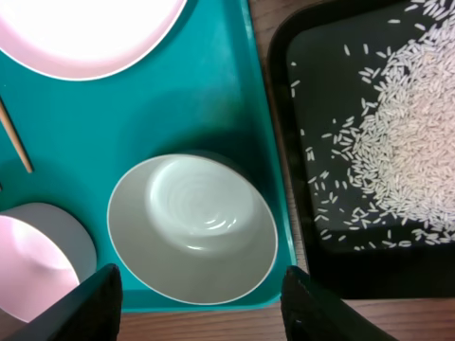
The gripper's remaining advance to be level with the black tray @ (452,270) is 9.9 cm.
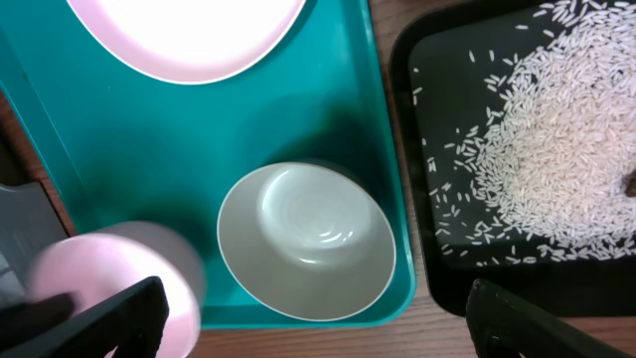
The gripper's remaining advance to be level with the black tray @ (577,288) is 10.0 cm.
